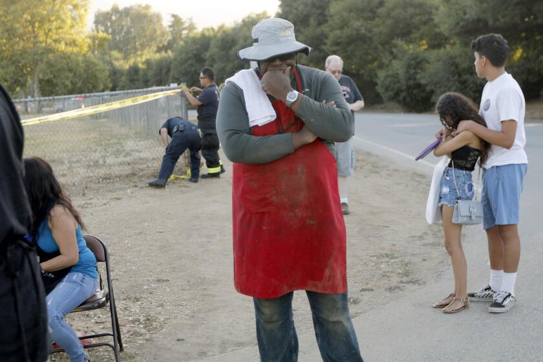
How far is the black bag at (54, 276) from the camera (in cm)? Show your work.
Opposite edges: (37, 246), (47, 294)
Actual size ~ 30.5 cm
Size in pixels = sqrt((47 - 37)**2 + (294 - 246)**2) = 49 px
Focal length ~ 670 px
Distance = focal length * actual size / size in pixels = 670 * 30.5 / 49 = 417.0 cm
